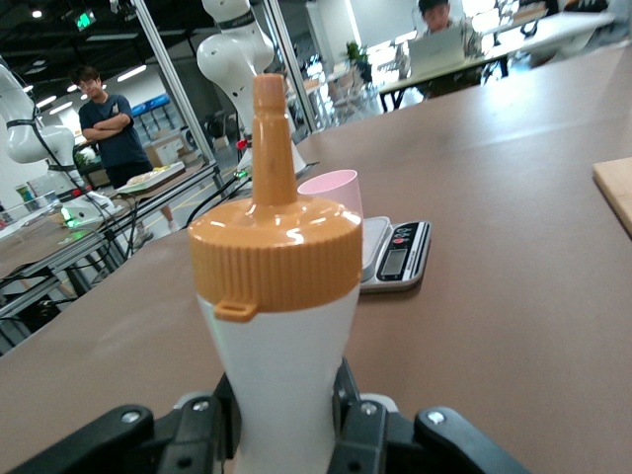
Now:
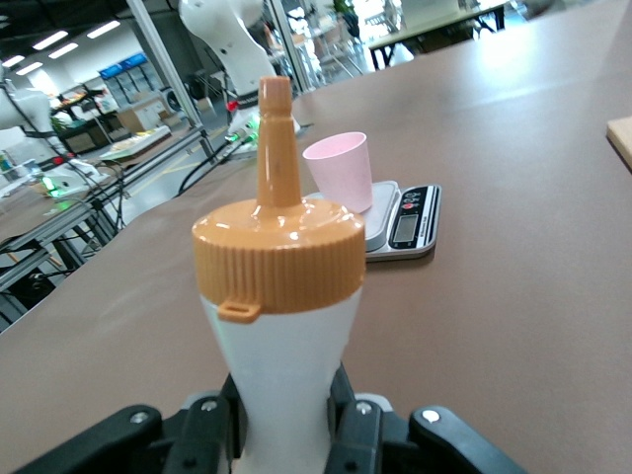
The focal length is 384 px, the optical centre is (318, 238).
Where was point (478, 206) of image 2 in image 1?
[466, 242]
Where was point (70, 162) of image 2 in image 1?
[88, 194]
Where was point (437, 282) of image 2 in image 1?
[421, 314]
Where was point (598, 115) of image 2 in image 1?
[588, 157]
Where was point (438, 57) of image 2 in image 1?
[441, 102]
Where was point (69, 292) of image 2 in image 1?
[72, 317]
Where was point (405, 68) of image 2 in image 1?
[409, 112]
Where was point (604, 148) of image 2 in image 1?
[590, 189]
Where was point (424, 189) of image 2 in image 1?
[415, 224]
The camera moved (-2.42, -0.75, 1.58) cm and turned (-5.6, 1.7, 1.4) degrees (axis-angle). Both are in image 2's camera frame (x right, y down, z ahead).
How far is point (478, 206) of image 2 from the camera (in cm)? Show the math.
Match in image 1: (466, 242)
Lens distortion: small
Corrected for the turn = (466, 242) rotated by (5.6, -1.7, -1.4) degrees = (453, 201)
Shift in x = 453 − 478 = -25 px
Pixels from centre = 453 − 318 = 135 px
Depth = (focal length × move right − pixels from centre × move ahead) / shift = (384 × (-2.42) − 135 × 1.58) / (-25) = (-929.28 − 213.3) / (-25) = -1142.58 / (-25) = 45.7 cm
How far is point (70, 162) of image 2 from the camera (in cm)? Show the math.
Match in image 1: (88, 194)
Lens distortion: small
Corrected for the turn = (88, 194) rotated by (5.6, -1.7, -1.4) degrees = (67, 160)
Shift in x = 67 − 70 = -3 px, too small to triangulate
Estimated depth ≈ 145.3 cm
